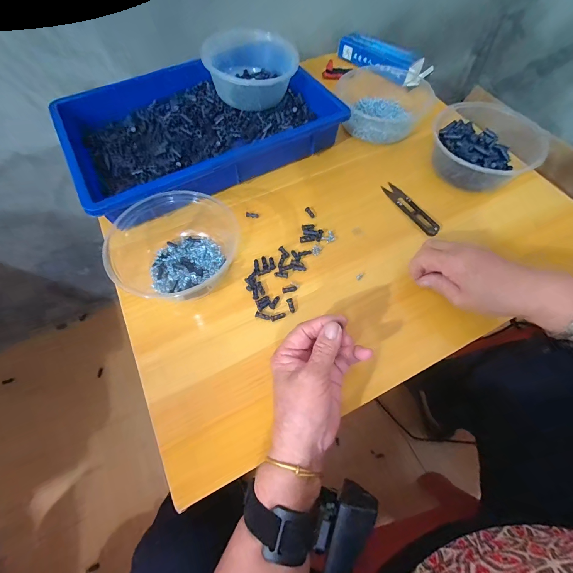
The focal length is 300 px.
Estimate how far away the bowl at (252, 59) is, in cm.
47.1
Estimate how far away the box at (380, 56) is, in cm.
55.2
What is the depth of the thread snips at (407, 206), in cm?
40.1
